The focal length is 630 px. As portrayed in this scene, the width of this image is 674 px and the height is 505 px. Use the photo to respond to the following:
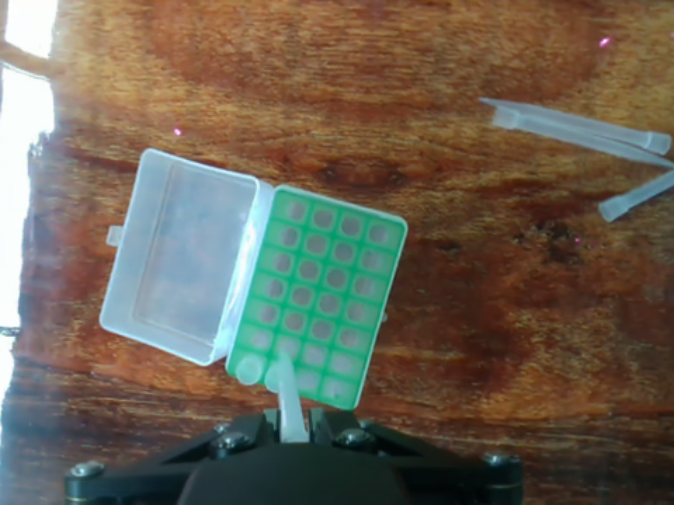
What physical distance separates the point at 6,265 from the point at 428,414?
37.5 centimetres

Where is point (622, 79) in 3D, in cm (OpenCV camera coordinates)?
(22.7, -13.8, 51.8)

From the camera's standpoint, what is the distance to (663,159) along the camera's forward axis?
0.521 meters

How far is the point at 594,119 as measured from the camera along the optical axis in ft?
1.703

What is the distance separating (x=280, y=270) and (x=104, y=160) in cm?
22.0

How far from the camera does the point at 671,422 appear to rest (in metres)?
0.535

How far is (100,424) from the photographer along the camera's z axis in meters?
0.532

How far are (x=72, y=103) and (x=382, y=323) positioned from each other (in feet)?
1.033

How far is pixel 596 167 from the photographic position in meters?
0.521

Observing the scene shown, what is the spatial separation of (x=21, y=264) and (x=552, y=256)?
43.9 centimetres

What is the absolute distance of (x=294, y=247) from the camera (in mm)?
390

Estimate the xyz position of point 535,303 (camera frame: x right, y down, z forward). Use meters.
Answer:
(0.162, 0.042, 0.529)

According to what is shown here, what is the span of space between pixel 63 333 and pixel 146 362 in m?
0.074

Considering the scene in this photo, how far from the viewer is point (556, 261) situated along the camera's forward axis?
0.526 metres

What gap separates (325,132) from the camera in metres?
0.519

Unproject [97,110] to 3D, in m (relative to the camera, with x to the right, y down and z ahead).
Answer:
(-0.198, -0.118, 0.515)

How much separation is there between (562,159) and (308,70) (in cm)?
21.7

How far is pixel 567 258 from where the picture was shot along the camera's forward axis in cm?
52.6
